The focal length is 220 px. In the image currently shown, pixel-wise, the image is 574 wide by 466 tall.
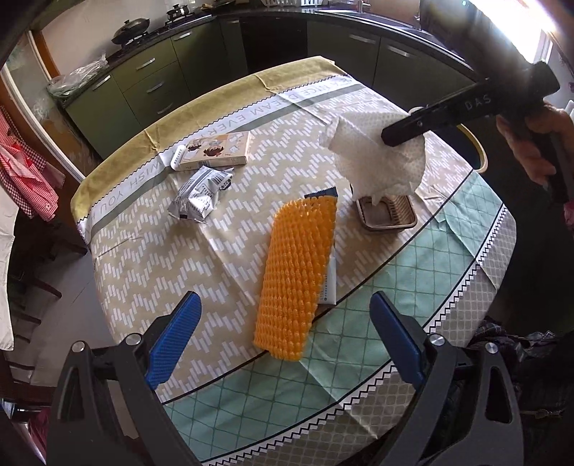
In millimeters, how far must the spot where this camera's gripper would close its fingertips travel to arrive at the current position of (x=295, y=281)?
38

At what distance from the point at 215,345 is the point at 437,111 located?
10.92 inches

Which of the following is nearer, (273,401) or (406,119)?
(406,119)

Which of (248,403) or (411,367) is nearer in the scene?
(411,367)

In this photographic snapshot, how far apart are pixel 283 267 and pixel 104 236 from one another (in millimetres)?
289

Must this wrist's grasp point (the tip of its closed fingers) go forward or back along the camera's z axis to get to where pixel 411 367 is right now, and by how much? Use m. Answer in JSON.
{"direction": "back", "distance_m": 0.068}

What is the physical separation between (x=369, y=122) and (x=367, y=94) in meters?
0.28

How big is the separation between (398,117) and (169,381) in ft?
1.12

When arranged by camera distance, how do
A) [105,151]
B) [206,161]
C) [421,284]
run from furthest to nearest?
[105,151]
[206,161]
[421,284]

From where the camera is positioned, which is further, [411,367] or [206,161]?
[206,161]

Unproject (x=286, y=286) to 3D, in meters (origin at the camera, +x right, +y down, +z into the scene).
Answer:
(0.001, 0.041, 0.170)

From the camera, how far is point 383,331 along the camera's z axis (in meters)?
0.09

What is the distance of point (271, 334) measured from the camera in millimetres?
158

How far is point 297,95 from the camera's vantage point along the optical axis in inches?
14.08

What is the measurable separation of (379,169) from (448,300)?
17.0cm

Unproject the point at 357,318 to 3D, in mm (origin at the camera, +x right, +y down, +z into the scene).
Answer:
(71, 81, 196)

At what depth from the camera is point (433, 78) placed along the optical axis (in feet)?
1.66

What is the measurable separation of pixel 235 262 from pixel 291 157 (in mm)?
158

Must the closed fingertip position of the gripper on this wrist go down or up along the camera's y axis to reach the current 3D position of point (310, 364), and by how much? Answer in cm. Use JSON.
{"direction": "down", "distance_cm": 8.6}

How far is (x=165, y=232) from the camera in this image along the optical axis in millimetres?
251

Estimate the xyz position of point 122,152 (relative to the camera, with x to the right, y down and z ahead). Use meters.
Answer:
(-0.297, -0.150, 0.303)

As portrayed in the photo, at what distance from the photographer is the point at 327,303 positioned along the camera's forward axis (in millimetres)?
185

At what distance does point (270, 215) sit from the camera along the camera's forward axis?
25.0 cm

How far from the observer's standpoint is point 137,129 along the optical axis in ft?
4.20

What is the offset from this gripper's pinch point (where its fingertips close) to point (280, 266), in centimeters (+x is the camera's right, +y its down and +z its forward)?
(-0.3, -0.8, 5.4)

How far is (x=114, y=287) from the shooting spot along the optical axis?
0.22 meters

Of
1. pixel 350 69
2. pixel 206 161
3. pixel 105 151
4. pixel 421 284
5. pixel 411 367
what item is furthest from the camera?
pixel 105 151
